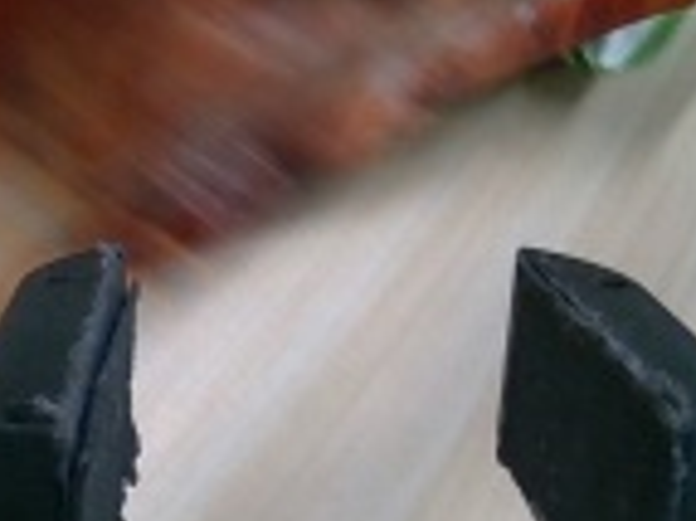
Prompt: Compute the depth difference, point <640, 2> minus point <571, 416>.
Response: around 15.9 cm

Prompt: Point <659, 367> or point <182, 508>, farther from camera?
Response: point <182, 508>

Prompt: the depth at point <635, 158>?
Response: around 28.2 cm

